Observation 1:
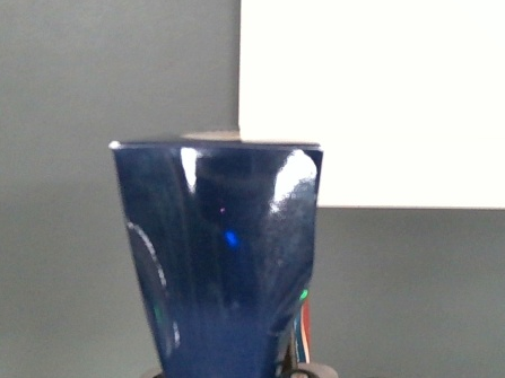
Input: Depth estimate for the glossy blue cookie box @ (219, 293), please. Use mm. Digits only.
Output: 82
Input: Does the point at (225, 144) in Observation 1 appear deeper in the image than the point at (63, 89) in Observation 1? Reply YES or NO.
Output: NO
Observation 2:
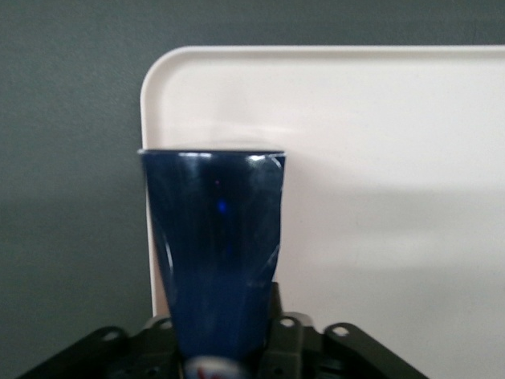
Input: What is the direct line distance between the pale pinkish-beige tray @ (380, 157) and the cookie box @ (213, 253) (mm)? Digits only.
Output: 130
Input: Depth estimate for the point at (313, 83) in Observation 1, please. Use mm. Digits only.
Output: 427
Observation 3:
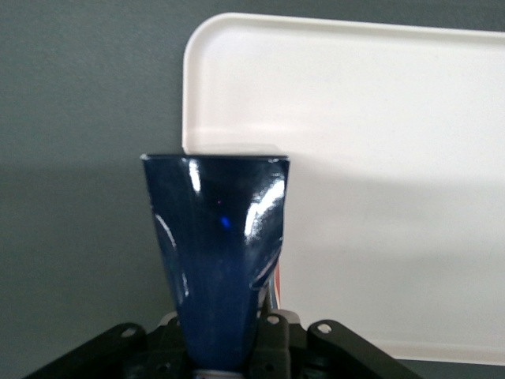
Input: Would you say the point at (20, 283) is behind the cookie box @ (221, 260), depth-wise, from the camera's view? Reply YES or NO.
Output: YES
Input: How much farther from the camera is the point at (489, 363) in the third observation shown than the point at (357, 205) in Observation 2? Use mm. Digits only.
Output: 64
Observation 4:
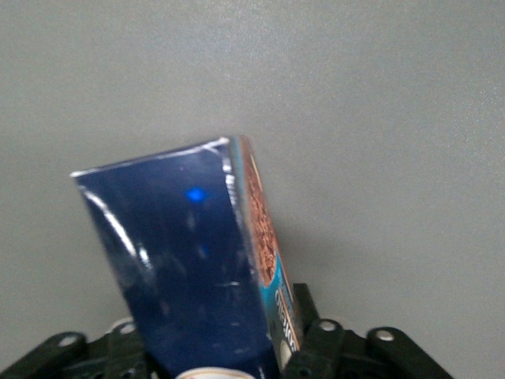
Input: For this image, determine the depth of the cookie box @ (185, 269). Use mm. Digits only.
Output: 86
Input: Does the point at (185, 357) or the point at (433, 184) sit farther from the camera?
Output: point at (433, 184)
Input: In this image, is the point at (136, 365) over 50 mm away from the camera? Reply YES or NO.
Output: YES
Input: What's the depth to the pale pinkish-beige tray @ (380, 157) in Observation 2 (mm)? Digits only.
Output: 187
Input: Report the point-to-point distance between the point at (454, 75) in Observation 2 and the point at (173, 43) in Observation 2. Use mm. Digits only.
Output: 165
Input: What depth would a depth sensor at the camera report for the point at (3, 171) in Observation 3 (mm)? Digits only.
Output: 227
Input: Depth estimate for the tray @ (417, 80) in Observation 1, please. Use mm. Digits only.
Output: 431
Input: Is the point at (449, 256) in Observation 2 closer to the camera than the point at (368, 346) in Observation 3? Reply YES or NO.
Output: NO
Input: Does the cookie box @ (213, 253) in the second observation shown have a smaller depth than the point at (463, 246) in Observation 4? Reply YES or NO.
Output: YES
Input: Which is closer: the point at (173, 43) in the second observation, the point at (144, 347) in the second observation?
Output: point at (144, 347) in the second observation
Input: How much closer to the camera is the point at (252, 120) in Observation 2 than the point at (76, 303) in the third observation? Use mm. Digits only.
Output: 66
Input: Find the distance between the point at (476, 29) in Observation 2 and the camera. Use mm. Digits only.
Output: 179
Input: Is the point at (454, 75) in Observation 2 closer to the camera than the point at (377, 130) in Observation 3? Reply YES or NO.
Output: YES
